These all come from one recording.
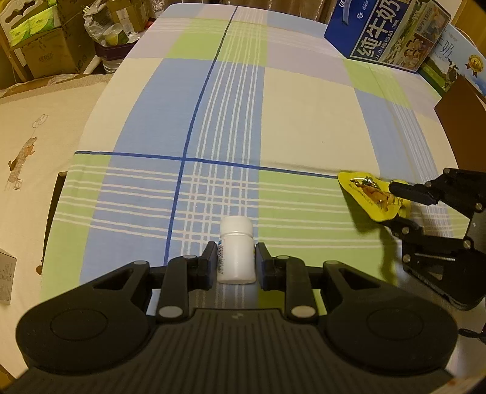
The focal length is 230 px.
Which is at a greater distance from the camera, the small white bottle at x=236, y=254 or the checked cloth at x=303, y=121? The checked cloth.
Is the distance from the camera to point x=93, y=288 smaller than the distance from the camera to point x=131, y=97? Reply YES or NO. YES.
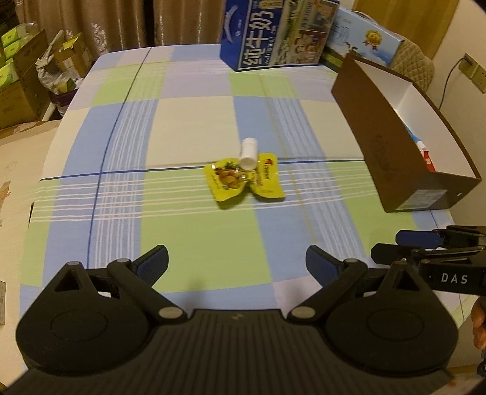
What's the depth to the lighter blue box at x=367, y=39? 17.2 in.
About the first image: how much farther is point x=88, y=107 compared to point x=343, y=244 15.4 in.
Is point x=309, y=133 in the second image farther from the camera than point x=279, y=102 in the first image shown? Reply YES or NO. YES.
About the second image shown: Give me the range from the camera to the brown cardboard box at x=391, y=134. 11.8 in.
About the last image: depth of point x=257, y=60 18.8 in.
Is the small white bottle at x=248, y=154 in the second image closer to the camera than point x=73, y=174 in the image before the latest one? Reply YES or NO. NO.
